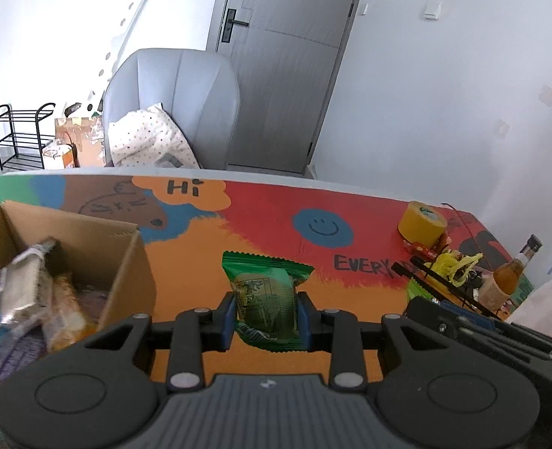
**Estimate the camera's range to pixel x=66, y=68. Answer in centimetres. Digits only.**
124.3

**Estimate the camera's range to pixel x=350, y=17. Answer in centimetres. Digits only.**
141.7

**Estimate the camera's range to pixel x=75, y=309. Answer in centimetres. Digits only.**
14.7

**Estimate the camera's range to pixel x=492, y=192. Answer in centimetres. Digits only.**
62.7

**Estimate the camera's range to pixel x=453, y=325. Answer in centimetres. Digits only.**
12.3

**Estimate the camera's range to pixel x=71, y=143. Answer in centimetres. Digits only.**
132.4

